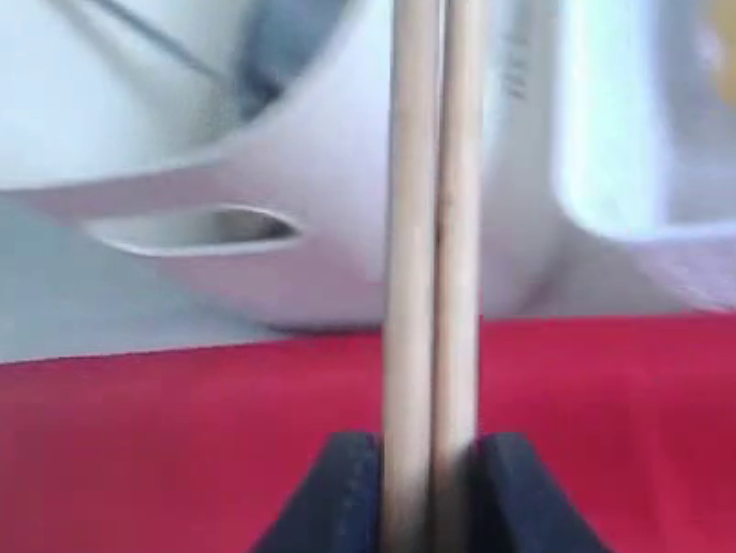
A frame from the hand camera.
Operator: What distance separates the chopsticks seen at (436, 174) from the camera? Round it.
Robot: ~12 centimeters.
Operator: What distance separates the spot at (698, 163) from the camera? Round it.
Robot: ~31 centimeters.
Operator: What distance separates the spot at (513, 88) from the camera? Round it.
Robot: ~30 centimeters.
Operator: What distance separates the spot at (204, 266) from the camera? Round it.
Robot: ~31 centimeters.
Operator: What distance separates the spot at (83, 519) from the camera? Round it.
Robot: ~39 centimeters.
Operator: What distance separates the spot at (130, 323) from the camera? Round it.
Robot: ~44 centimeters.
